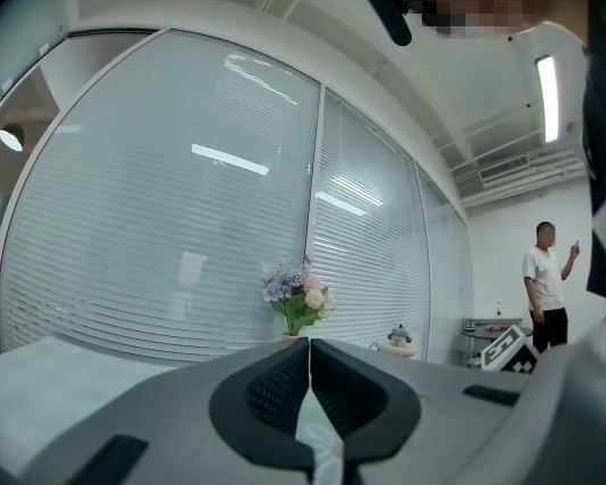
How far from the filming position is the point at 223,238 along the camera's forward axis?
500 millimetres

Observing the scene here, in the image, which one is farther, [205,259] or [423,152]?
[423,152]

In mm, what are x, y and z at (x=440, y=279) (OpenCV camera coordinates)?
(1232, 320, 1266)

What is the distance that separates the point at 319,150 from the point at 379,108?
122.0cm

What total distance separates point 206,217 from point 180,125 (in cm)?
37.7

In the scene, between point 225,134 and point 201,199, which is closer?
point 201,199

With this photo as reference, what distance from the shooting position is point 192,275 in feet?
1.428

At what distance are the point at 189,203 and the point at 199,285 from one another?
247 mm

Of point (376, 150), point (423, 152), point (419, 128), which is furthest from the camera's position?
point (419, 128)

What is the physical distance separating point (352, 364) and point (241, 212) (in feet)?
1.809

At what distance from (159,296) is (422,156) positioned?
96.75 inches

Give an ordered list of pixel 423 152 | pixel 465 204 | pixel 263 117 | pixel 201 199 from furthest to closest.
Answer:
1. pixel 465 204
2. pixel 423 152
3. pixel 263 117
4. pixel 201 199

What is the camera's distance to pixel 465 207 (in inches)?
88.58

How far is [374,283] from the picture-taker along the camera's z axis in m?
0.793

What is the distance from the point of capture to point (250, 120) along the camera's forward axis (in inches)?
24.91

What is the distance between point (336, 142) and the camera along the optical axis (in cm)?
88.3

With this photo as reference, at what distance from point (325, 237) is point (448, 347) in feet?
5.924

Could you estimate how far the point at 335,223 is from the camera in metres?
0.736

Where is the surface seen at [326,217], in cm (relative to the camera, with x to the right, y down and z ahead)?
(9.8, -10.4, 71.8)

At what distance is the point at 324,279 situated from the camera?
0.647 metres

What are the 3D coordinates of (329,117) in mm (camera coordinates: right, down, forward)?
(155, -759, 917)

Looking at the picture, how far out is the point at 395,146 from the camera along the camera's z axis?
1.321 metres

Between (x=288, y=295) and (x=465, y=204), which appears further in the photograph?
(x=465, y=204)
